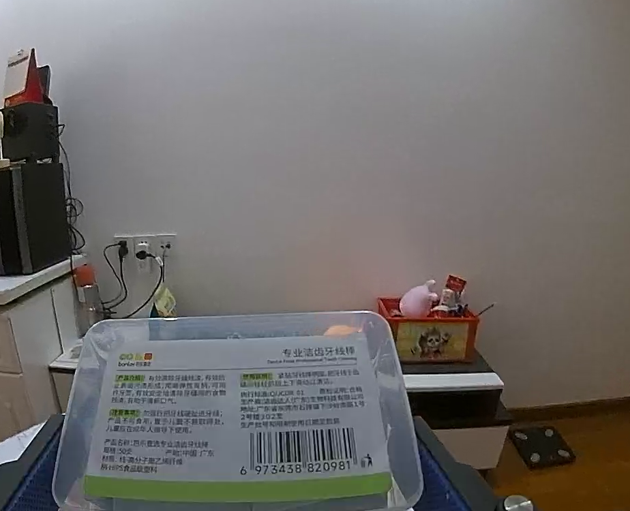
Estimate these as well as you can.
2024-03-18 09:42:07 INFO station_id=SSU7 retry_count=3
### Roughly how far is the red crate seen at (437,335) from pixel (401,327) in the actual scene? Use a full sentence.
The direct distance between the red crate seen at (437,335) and pixel (401,327) works out to 0.4 ft.

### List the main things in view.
Labelled plastic box, toy-filled bin, low cabinet, wall sockets, speakers, floor scale

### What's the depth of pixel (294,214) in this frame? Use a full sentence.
Along the camera's viewing axis, pixel (294,214) is 4.7 ft out.

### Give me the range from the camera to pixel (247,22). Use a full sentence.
Pixel (247,22) has a depth from the camera of 4.3 ft.

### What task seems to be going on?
Holding up a labelled plastic box

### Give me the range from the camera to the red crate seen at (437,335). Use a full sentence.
The camera is separated from the red crate seen at (437,335) by 4.3 ft.

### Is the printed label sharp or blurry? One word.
Sharp

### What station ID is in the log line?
The station ID is SSU7.

